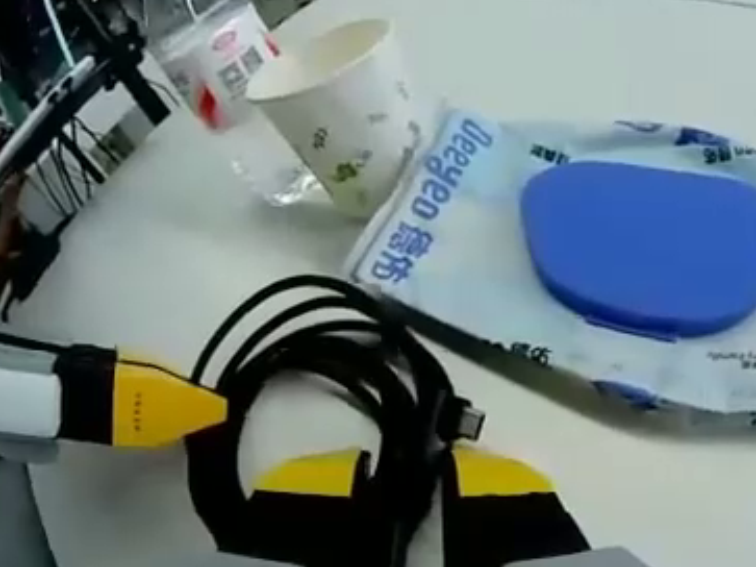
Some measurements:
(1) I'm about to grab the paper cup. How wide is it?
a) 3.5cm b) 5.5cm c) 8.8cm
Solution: b
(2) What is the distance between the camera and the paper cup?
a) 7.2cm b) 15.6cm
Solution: b
